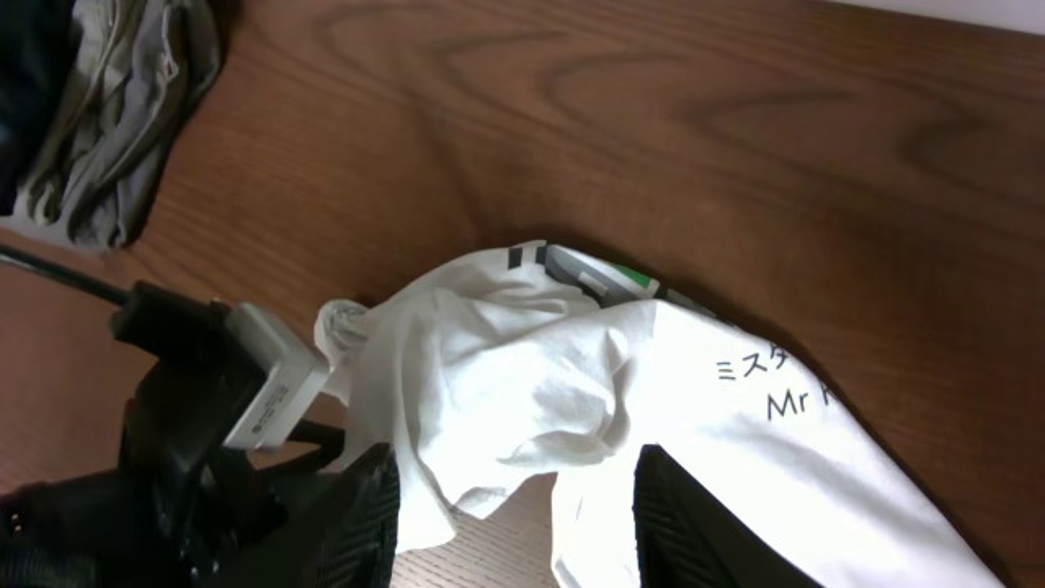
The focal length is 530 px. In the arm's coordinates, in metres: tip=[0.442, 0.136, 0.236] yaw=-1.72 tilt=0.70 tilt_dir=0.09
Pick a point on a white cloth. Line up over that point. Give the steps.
White cloth: pixel (520, 374)
Going straight down, the gripper lands at: (590, 447)
Gap right in the image ≈ -0.034 m
Gap up in the image ≈ 0.037 m
Image right, in the arm's axes = (cos(yaw), sin(yaw)) = (cos(-1.72), sin(-1.72)) = (-0.149, -0.989)
Image up, in the arm's axes = (-sin(yaw), cos(yaw)) = (0.989, -0.149)
Move = gap right × image right + gap up × image up = -0.034 × (-0.149, -0.989) + 0.037 × (0.989, -0.149) = (0.042, 0.028) m
Goal = tip + move = (0.442, 0.136) + (0.042, 0.028) = (0.484, 0.164) m
Length of the move = √(0.042² + 0.028²) = 0.050 m
Already lined up (within 0.02 m)? 0.050 ≥ 0.02, so no
